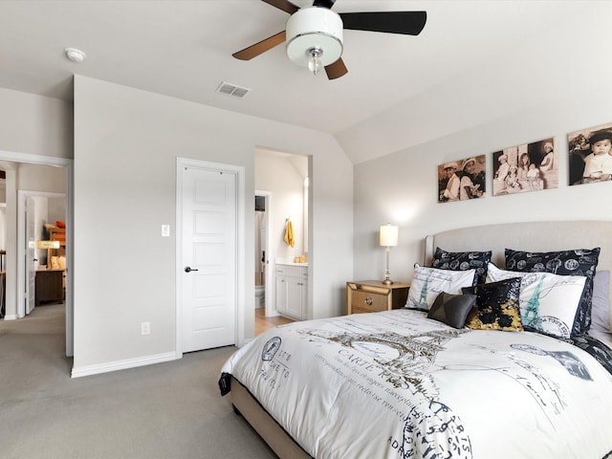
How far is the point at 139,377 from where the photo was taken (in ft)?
9.83

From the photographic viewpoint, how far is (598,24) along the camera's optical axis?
7.08ft

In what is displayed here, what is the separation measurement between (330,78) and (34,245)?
6.71m

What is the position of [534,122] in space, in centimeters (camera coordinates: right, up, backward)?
(189, 89, -282)

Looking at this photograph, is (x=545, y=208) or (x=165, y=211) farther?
(x=165, y=211)

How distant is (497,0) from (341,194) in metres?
2.88

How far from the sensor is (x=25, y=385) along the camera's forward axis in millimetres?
2816

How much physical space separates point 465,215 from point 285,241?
121 inches

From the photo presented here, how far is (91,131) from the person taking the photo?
123 inches

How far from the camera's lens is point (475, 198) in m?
3.24

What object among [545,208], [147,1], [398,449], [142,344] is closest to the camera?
[398,449]

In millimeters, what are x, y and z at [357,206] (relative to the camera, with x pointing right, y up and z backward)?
(713, 327, -4730)

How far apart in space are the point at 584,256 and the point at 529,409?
147 centimetres

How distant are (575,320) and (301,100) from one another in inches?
116

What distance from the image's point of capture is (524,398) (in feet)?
4.33

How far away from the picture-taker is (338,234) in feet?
15.3

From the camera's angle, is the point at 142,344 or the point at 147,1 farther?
the point at 142,344

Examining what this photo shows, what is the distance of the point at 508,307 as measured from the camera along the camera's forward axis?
218 cm

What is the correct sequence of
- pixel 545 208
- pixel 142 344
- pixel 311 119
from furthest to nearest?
pixel 311 119, pixel 142 344, pixel 545 208

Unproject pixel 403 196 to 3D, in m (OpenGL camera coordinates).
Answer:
(1.15, 0.39, -4.02)

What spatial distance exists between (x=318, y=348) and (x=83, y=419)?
5.81 feet

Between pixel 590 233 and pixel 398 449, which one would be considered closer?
pixel 398 449

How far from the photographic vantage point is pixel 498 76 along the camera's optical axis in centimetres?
277
